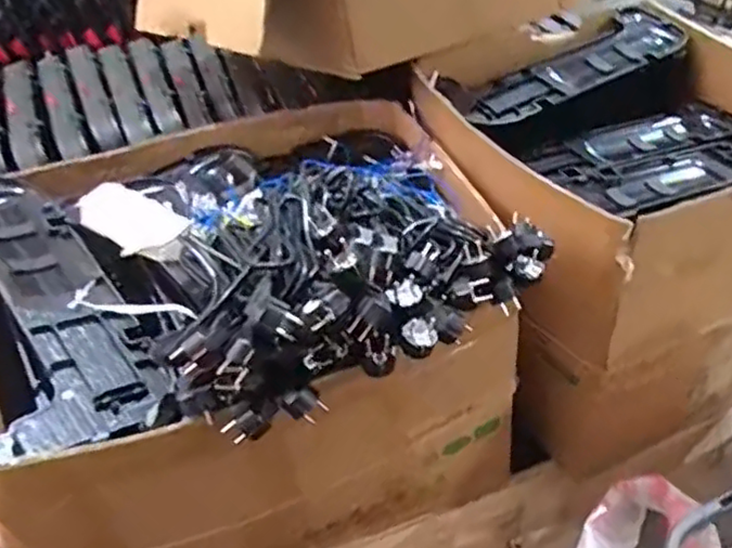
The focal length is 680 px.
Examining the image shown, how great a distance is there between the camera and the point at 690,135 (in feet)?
3.532

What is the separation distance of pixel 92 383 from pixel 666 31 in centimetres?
108.3

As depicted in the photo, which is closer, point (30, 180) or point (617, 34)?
point (30, 180)

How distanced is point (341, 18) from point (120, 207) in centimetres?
44.1

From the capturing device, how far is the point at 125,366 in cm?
83.3

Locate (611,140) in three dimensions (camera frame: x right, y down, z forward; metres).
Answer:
(0.401, -0.218, 1.082)

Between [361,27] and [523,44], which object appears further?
[523,44]

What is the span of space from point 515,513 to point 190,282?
687 mm

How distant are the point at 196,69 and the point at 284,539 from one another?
38.24 inches

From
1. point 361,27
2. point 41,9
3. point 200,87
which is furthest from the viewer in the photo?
point 41,9

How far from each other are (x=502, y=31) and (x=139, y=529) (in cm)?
97.4

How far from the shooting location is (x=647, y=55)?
114.5 centimetres

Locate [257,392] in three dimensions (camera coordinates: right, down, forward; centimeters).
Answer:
(-10.3, 11.7, 68.0)

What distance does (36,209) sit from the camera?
3.346 feet

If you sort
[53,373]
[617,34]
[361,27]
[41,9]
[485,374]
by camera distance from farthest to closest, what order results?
[41,9], [617,34], [361,27], [485,374], [53,373]

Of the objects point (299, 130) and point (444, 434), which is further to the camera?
point (299, 130)

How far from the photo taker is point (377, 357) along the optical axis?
2.216 ft

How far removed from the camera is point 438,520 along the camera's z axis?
109.0cm

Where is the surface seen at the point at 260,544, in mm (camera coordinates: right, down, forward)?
(-136, 361, 918)

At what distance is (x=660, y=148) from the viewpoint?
1.048 m

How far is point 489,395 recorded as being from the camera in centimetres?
94.3

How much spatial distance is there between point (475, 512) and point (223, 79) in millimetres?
995

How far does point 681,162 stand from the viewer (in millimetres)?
1001
